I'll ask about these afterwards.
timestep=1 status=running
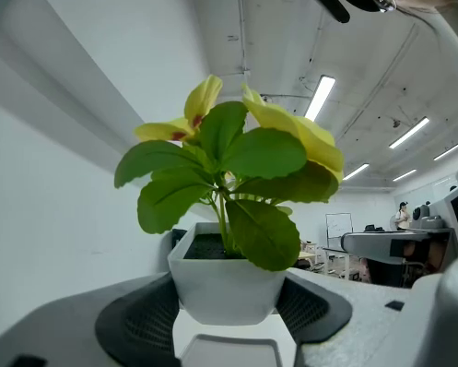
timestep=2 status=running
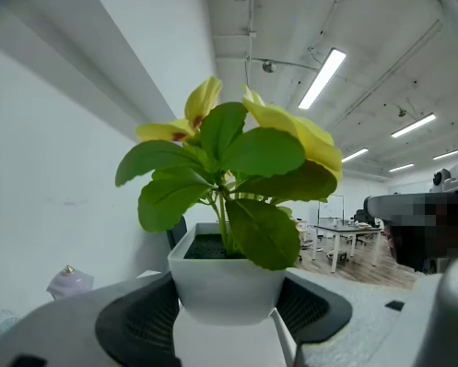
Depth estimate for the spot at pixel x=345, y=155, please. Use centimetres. Roughly 457.6 cm from the viewpoint.
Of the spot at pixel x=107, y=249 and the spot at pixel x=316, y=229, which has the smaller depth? The spot at pixel x=107, y=249 is nearer.
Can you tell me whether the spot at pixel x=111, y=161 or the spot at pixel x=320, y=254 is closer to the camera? The nearer one is the spot at pixel x=111, y=161.
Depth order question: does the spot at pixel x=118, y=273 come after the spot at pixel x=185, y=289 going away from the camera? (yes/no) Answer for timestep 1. yes
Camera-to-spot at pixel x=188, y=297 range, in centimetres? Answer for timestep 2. It's about 7.9 cm away.
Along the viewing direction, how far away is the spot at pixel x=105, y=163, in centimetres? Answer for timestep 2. 39.9 cm from the camera.
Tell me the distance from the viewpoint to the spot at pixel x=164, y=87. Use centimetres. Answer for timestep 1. 54.4 cm from the camera.
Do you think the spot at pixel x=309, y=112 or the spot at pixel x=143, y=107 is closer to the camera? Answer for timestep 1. It's the spot at pixel x=143, y=107.
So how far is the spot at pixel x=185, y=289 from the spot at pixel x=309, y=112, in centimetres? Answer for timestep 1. About 255.0 cm apart.
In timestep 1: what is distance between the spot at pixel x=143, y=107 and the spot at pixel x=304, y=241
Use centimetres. Estimated: 598.0 cm.
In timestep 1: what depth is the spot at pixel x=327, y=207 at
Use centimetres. I'd estimate 515.8 cm.
